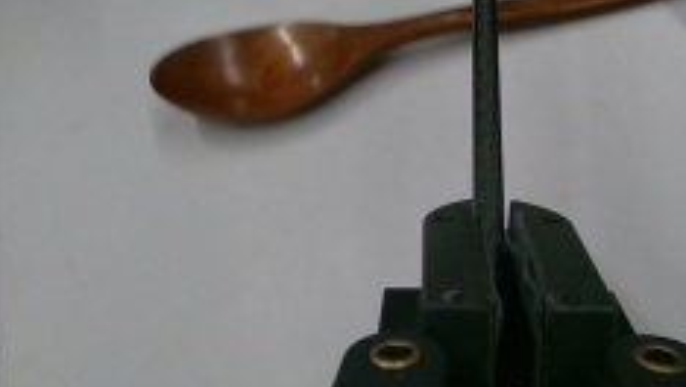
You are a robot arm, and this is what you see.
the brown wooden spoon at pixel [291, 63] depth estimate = 8.3 inches
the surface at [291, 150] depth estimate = 8.1 inches
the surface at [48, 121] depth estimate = 9.4 inches
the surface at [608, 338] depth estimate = 2.6 inches
